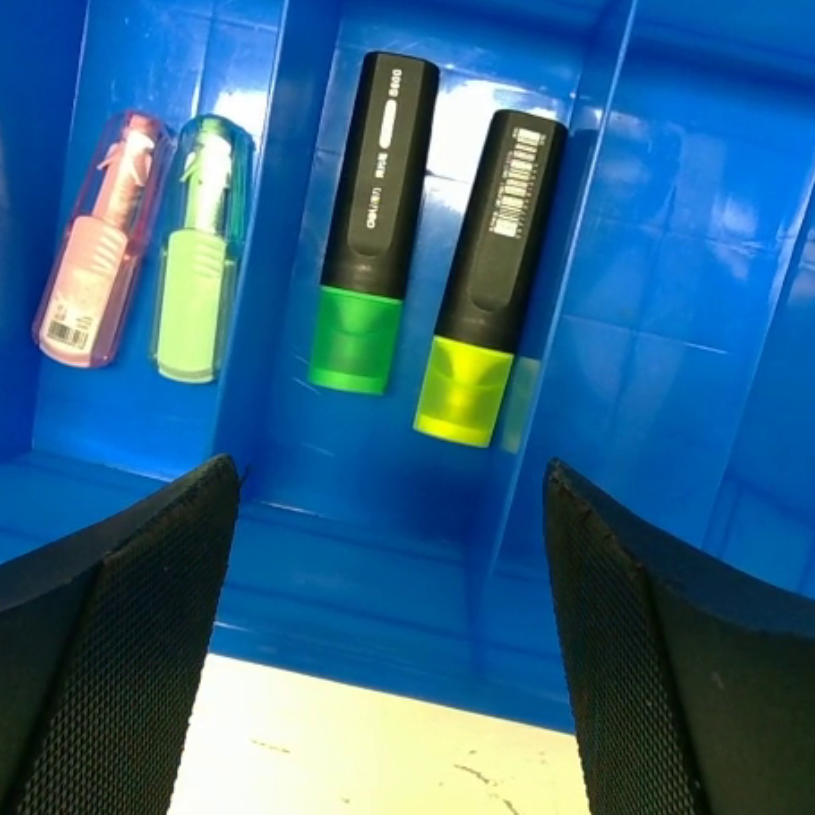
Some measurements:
### Does reaching the blue tray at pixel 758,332 mean moving the hand left or right?
right

### Do you know how far the fingertips are from the pink highlighter at pixel 81,317? Round it.
roughly 14 centimetres

### In the approach direction, what's the distance between the fingertips and the green-capped highlighter at pixel 208,192? Round it.
roughly 11 centimetres

### gripper axis vs the green-capped highlighter at pixel 208,192: inside 3 centimetres? Write 1 for yes and 0 for no.
0

### How far ahead of the fingertips is the blue tray, measured along the gripper's pointing direction? Round it.
roughly 8 centimetres

